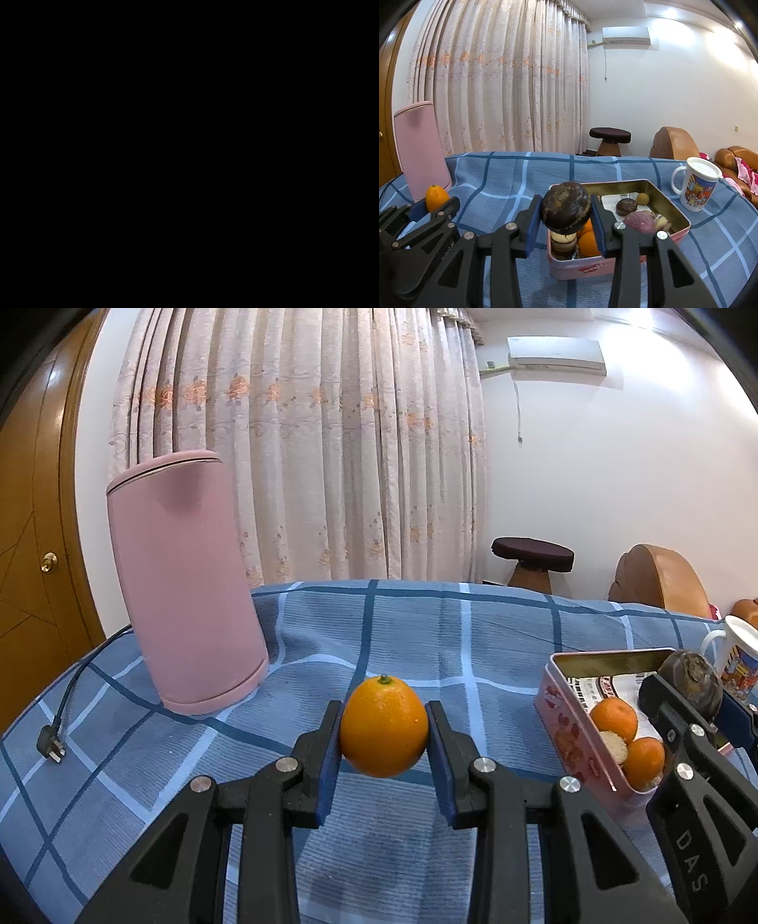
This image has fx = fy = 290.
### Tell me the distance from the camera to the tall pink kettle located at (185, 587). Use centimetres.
19.3 centimeters

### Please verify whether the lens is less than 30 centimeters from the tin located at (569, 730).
yes

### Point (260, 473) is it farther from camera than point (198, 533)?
yes

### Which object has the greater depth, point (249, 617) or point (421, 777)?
point (249, 617)

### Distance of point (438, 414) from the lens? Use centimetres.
149.3 centimeters

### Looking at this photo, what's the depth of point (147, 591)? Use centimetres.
17.6 centimeters

